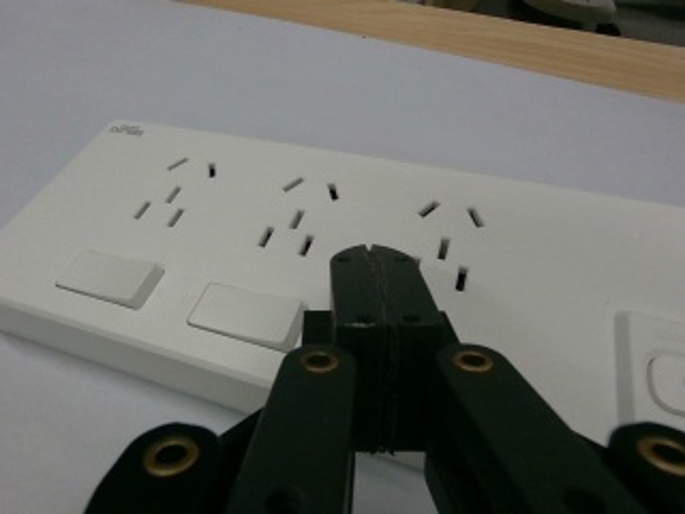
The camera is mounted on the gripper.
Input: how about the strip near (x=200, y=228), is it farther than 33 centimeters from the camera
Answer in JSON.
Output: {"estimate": false}
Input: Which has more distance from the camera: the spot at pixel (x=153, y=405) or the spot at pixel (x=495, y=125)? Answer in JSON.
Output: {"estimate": "spot at pixel (x=495, y=125)"}
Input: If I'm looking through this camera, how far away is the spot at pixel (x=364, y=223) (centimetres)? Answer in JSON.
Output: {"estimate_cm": 13.5}
